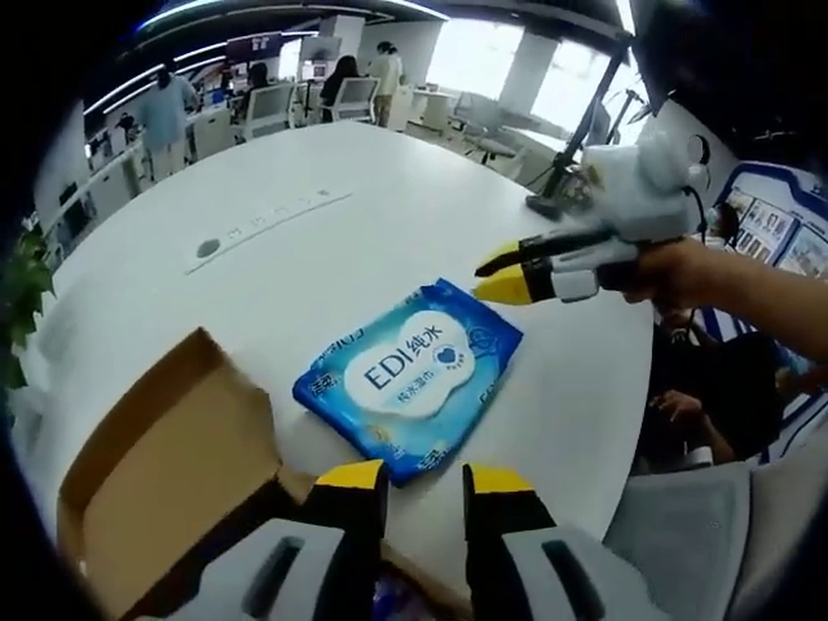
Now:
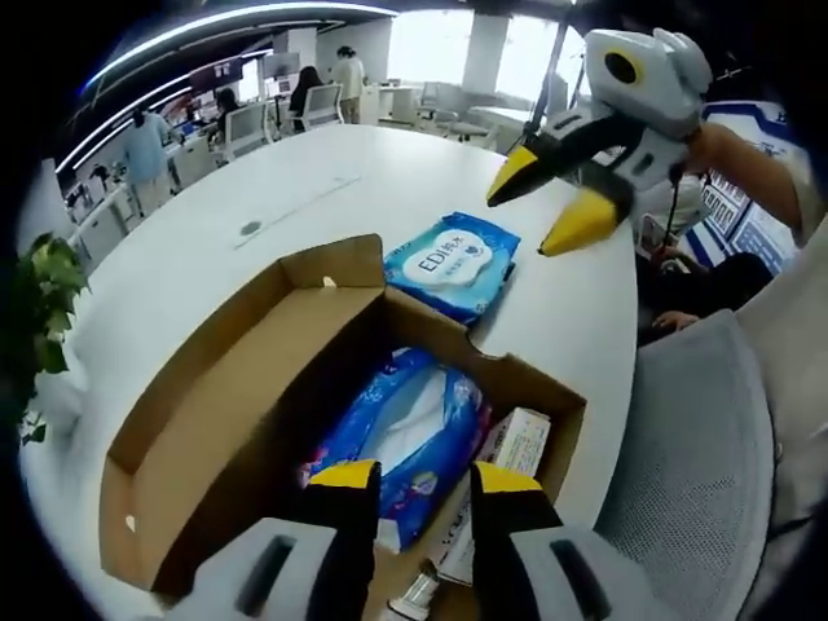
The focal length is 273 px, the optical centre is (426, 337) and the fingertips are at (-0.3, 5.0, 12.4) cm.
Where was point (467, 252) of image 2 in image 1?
[440, 360]
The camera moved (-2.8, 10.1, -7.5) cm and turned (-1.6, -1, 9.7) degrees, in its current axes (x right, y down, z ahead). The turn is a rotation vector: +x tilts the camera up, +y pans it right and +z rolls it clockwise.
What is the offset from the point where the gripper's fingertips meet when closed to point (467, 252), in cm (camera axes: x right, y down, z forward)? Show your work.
Same point in image 1: (440, 360)
Lens distortion: small
Corrected for the turn = (440, 360) rotated by (1.6, 1, -9.7) degrees = (448, 349)
Disparity in y = 349 − 252 = 97 px
Pixels from centre = 349 − 337 = 12 px
Depth = (focal length × move down − pixels from centre × move ahead) ÷ disparity = (273 × 10.1 − 12 × (-7.5)) ÷ 97 = (2757.3 − (-90)) ÷ 97 = 2847.3 ÷ 97 = 29.4 cm
Right of the camera ≈ 4.6 cm
Down from the camera ≈ -9.5 cm
Offset = (right, down, depth) − fingertips = (4.6, -9.5, 29.4) − (-0.3, 5.0, 12.4) = (4.9, -14.5, 17.0) cm
Between the fingers? no
